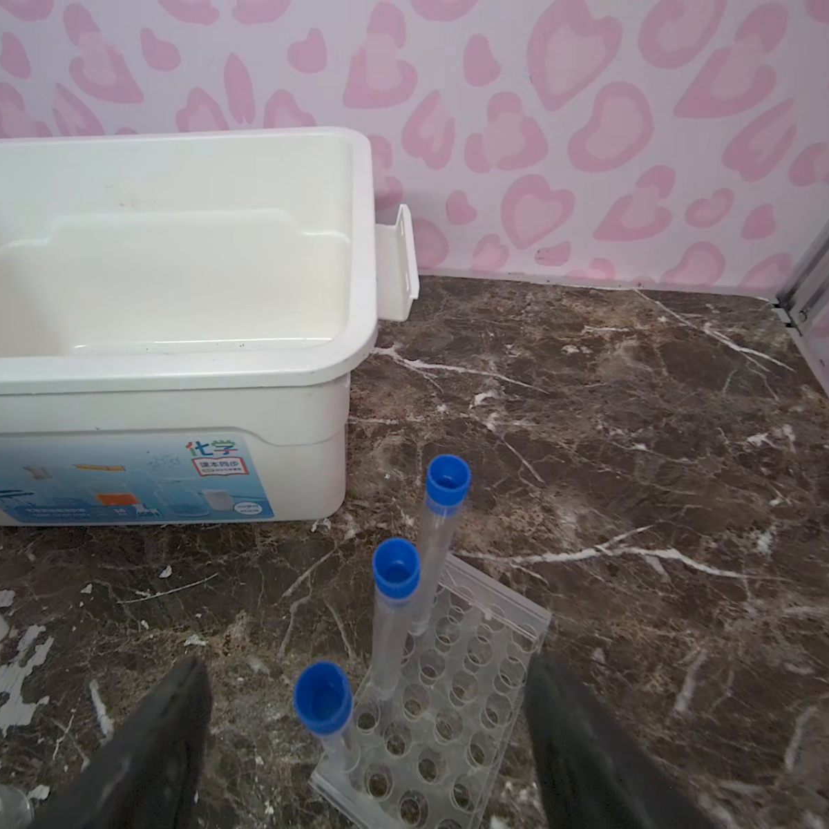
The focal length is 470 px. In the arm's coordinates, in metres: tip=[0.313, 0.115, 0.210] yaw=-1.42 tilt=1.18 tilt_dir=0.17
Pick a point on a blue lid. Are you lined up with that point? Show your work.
Blue lid: pixel (323, 698)
Where the gripper would land if it went straight down: (376, 782)
Offset right in the picture ≈ -0.012 m
Offset up in the picture ≈ 0.005 m
Picture right, in the arm's axes = (cos(yaw), sin(yaw)) = (cos(-1.42), sin(-1.42)) = (0.150, -0.989)
Picture up, in the arm's axes = (-sin(yaw), cos(yaw)) = (0.989, 0.150)
Move = offset right × picture right + offset up × picture up = -0.012 × (0.150, -0.989) + 0.005 × (0.989, 0.150) = (0.003, 0.013) m
Target = tip + move = (0.313, 0.115) + (0.003, 0.013) = (0.316, 0.128) m
Distance to move = √(0.003² + 0.013²) = 0.013 m
Lined up (within 0.02 m)? 0.013 < 0.02, so yes
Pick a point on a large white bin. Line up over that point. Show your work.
Large white bin: pixel (112, 309)
Where the gripper would land if it went straight down: (376, 782)
Offset right in the picture ≈ -0.232 m
Offset up in the picture ≈ 0.328 m
Picture right, in the arm's axes = (cos(yaw), sin(yaw)) = (cos(-1.42), sin(-1.42)) = (0.150, -0.989)
Picture up, in the arm's axes = (-sin(yaw), cos(yaw)) = (0.989, 0.150)
Move = offset right × picture right + offset up × picture up = -0.232 × (0.150, -0.989) + 0.328 × (0.989, 0.150) = (0.290, 0.279) m
Target = tip + move = (0.313, 0.115) + (0.290, 0.279) = (0.603, 0.394) m
Distance to move = √(0.290² + 0.279²) = 0.402 m
Lined up already (within 0.02 m)? 0.402 ≥ 0.02, so no
